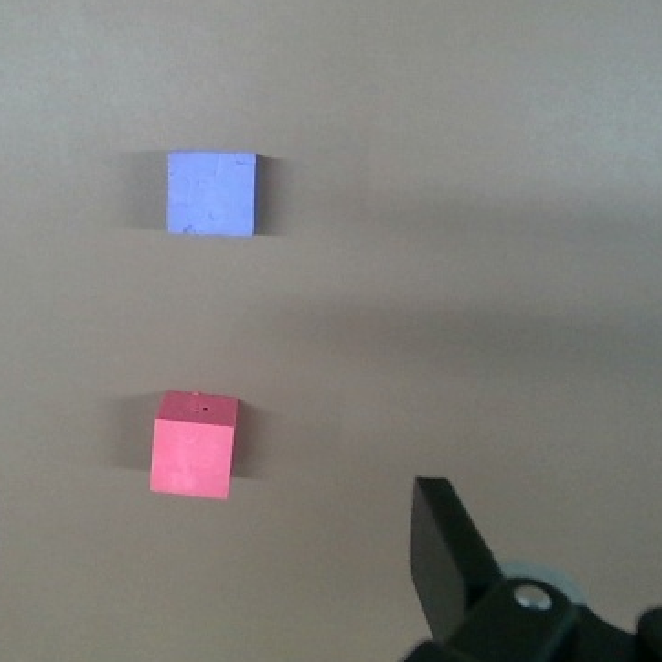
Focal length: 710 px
[request] Robot self-check: advance 80 centimetres in gripper direction; still short of the pinkish-red cube at [198, 445]? (yes/no)
[reply] No.
[request] If the jaws kept going straight ahead, would they pass within 3.7 centimetres of the purple-blue cube at [213, 192]? (yes/no)
[reply] No.
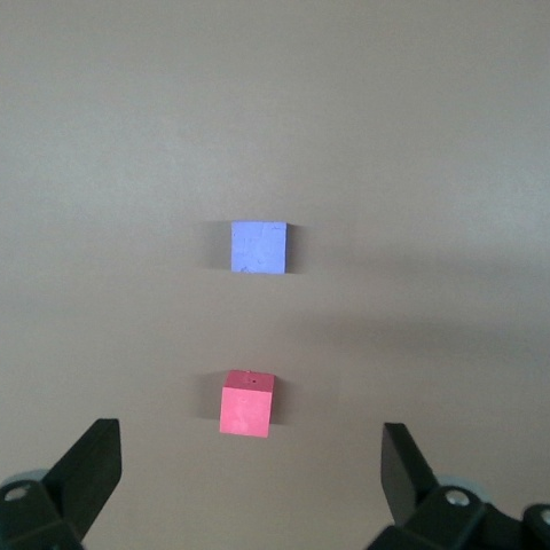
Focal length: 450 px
[request] Robot self-check: advance 61 centimetres in gripper direction; still short of the pinkish-red cube at [246, 406]? (yes/no)
[reply] No.
